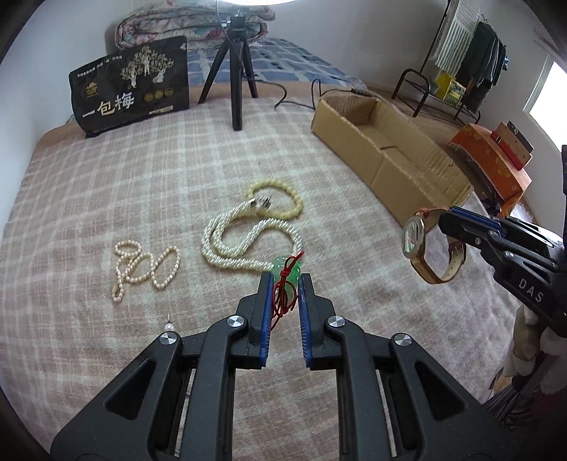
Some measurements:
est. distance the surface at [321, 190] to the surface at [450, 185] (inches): 9.9
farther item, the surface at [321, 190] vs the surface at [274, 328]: surface at [321, 190]
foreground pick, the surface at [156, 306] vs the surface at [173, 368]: surface at [173, 368]
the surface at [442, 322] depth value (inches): 7.5
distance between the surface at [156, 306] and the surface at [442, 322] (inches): 12.1
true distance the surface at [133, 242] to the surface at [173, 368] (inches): 7.2
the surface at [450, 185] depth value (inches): 11.8
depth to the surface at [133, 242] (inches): 7.4
